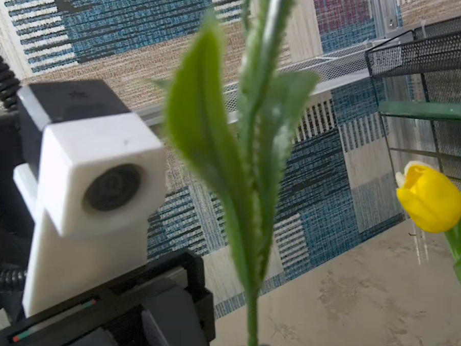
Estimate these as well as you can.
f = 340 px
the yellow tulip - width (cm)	3.2
